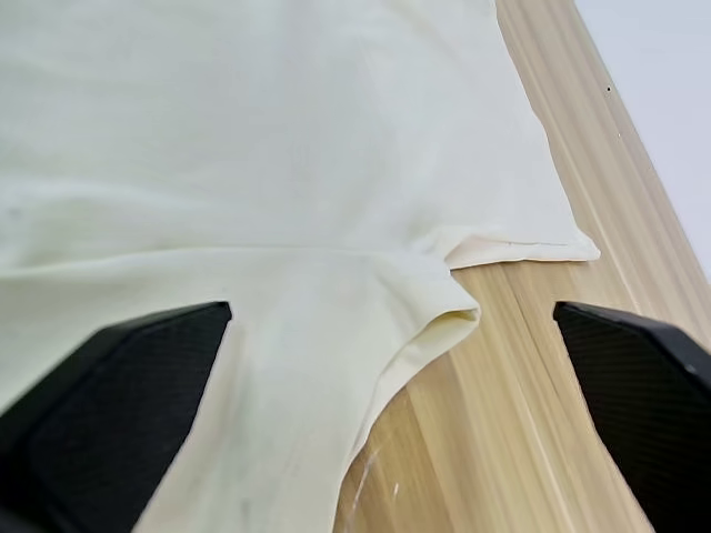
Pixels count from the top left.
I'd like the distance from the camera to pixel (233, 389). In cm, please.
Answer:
Somewhere near 10.8 cm.
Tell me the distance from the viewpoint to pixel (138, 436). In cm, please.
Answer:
Roughly 6.0 cm from the viewpoint.
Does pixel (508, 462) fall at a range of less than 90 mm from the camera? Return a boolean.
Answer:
False
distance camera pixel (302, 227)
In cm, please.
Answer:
Roughly 14.4 cm.
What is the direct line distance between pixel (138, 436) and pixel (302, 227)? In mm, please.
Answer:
About 100 mm, straight-line.
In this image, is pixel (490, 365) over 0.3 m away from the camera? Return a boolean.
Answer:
False
